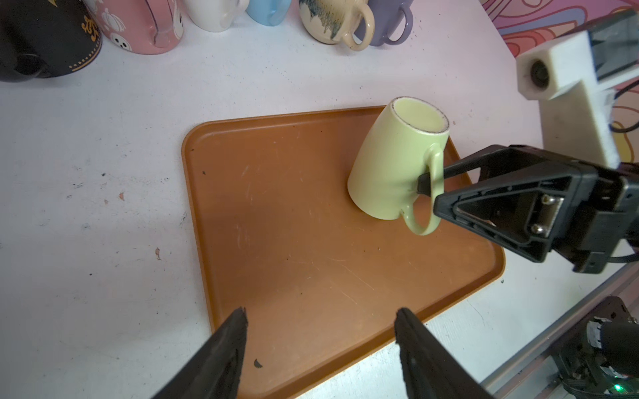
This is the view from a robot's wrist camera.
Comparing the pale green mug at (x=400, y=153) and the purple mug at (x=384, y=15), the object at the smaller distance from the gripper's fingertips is the pale green mug.
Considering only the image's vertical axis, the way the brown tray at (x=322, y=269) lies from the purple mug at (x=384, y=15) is down.
